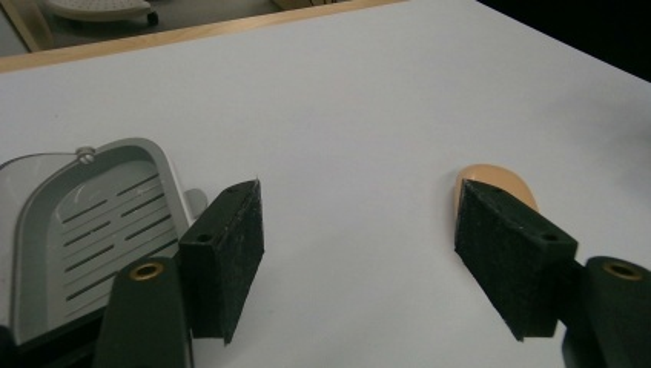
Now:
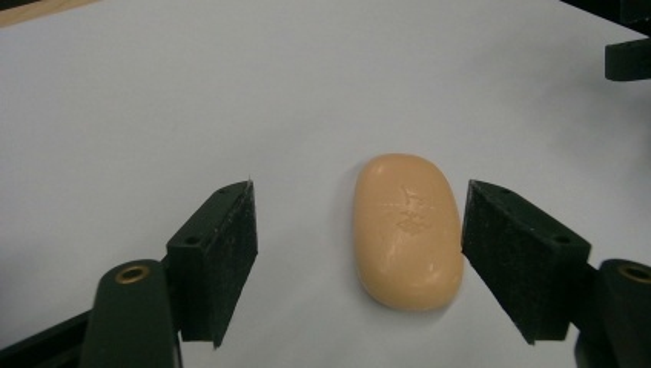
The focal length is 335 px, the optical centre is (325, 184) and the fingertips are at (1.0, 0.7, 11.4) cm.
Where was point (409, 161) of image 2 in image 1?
[497, 171]
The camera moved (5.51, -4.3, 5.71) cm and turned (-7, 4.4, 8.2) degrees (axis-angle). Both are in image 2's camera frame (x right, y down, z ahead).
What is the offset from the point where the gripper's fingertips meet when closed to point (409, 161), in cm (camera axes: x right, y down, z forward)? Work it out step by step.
In image 1: (497, 171)
Lens distortion: small
Corrected for the turn = (497, 171) rotated by (7, -4.4, -8.2) degrees = (462, 109)
Parallax in x = 462 - 409 = 53 px
Pixels from centre = 462 - 325 = 137 px
Depth = (focal length * move right - pixels from centre * move ahead) / parallax = (335 * 5.51 - 137 * 5.71) / 53 = (1845.85 - 782.27) / 53 = 1063.58 / 53 = 20.1 cm
Right of the camera = (x - centre x) * depth / focal length = (409 - 325) * 20.1 / 335 = 5.0 cm
Down from the camera = (y - centre y) * depth / focal length = (161 - 184) * 20.1 / 335 = -1.4 cm
Offset = (right, down, depth) - fingertips = (5.0, -1.4, 20.1) - (1.0, 0.7, 11.4) = (4.0, -2.1, 8.7) cm
Is that point where the fingertips would close? no
